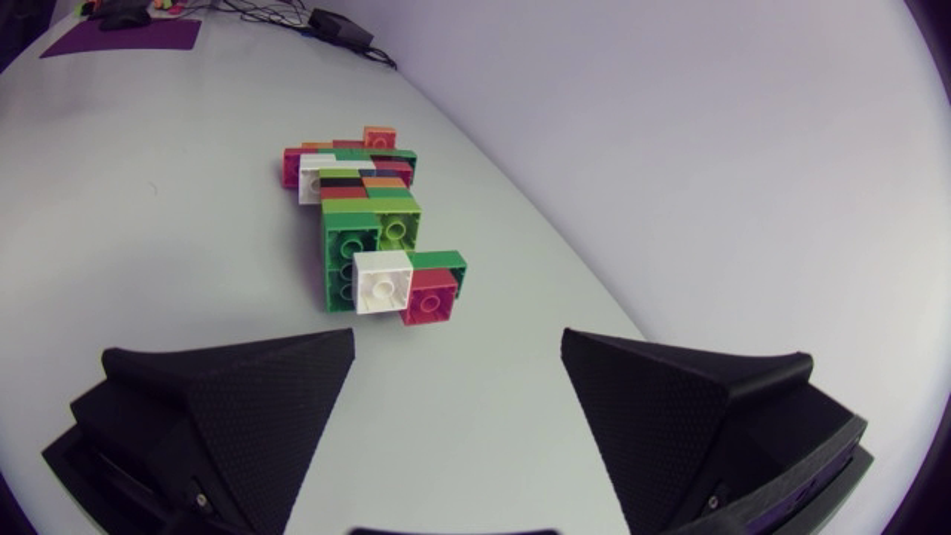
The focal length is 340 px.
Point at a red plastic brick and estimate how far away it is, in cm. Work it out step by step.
Position in the image: (434, 284)
Edges: (428, 269), (428, 323)
Apparent span = 323 - 269 = 54 px
Actual span ≈ 3.6 cm
Distance = focal length × actual span / apparent span = 340 × 3.6 / 54 = 22.7 cm
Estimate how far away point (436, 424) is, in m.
0.202
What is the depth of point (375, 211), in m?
0.208
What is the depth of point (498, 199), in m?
0.522
